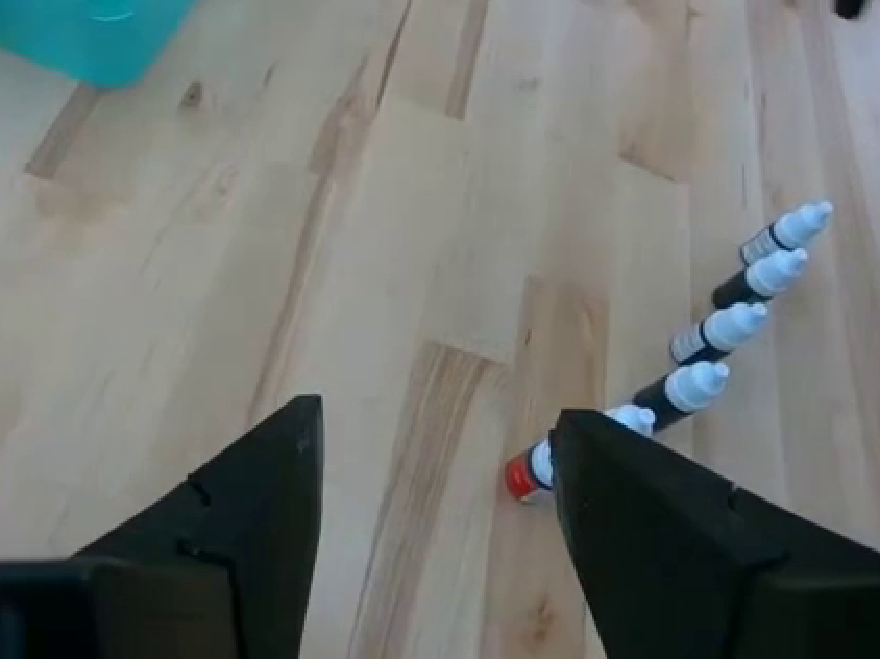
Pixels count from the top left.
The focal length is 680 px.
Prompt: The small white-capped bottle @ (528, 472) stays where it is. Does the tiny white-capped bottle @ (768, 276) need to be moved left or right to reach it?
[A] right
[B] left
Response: B

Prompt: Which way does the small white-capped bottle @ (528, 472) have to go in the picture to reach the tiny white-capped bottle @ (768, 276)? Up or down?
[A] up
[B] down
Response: A

